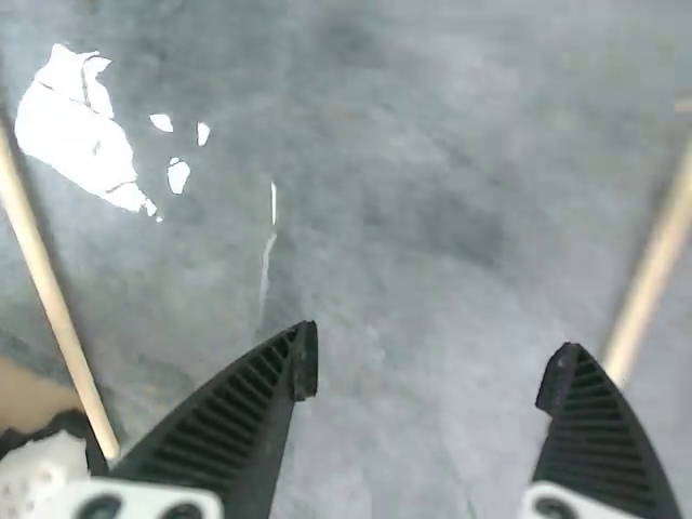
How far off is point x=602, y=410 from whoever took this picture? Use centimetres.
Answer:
That's 9.4 centimetres.
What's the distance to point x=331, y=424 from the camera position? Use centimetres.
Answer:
About 17.7 centimetres.
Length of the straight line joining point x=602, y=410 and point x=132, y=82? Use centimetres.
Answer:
I get 13.8 centimetres.
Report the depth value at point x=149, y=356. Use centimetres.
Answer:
Point x=149, y=356 sits about 16.7 centimetres away.
